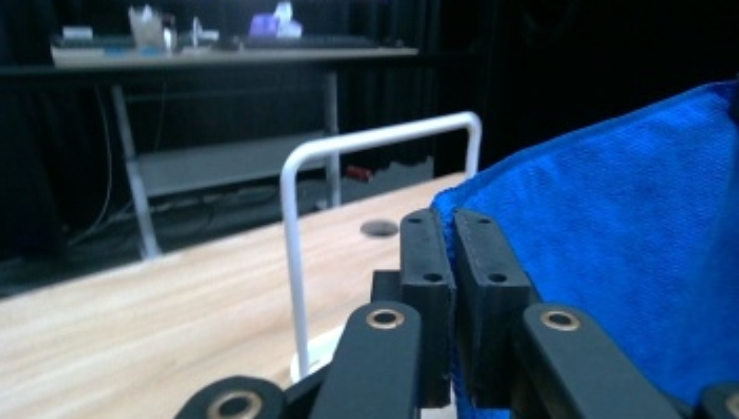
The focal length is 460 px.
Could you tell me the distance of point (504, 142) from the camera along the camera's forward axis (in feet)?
5.460

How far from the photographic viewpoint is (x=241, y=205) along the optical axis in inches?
85.30

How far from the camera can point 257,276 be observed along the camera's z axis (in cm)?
48.4

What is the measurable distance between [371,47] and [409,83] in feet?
3.636

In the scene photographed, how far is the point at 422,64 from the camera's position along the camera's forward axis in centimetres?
139.8

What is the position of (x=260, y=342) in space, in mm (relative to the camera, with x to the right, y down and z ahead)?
(-93, 113, 393)

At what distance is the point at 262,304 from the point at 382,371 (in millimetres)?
404

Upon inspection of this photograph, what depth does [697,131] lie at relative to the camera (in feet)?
0.727

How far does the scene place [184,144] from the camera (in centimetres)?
197.7

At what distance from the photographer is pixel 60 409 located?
331 mm

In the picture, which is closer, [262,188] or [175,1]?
[175,1]

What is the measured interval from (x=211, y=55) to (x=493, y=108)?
2.997ft

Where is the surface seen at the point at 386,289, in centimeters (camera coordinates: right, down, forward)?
(0.3, 1.5, 8.5)

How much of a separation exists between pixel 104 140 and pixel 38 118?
204 millimetres

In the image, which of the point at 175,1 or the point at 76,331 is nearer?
the point at 76,331

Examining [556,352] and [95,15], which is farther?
[95,15]

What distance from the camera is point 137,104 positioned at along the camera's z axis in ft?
5.813

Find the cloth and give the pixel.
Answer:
(638, 243)
